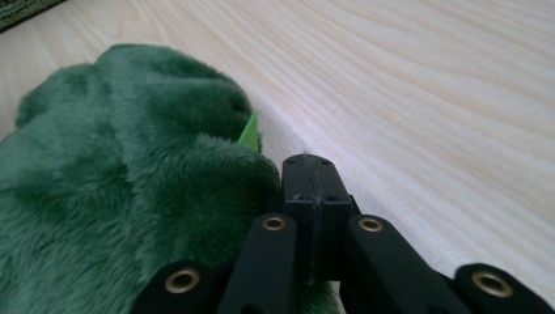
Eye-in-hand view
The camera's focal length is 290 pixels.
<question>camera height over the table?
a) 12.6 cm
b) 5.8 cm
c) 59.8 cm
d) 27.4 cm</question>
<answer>a</answer>
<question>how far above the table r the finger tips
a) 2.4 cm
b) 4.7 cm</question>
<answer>a</answer>
